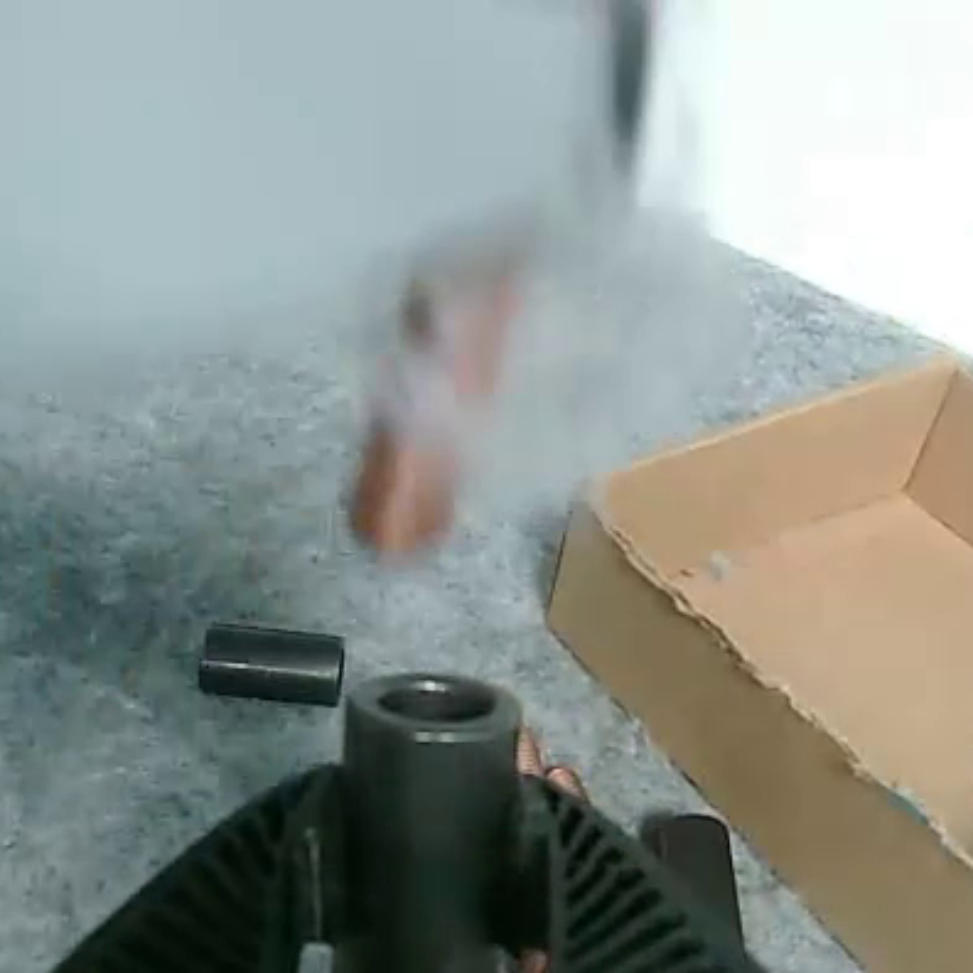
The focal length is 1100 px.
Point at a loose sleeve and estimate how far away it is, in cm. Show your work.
Location: (271, 664)
Endpoints: (200, 656), (341, 672)
Size in the image = sqrt((341 - 200)**2 + (672 - 656)**2) = 142 px
Real size ~ 3.6 cm
Distance from the camera = focal length * real size / size in the image = 1100 * 3.6 / 142 = 27.9 cm
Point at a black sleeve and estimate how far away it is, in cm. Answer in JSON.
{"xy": [426, 762], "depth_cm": 11.3}
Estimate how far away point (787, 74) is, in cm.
48.6
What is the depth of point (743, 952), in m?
0.10
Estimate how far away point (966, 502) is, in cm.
37.2
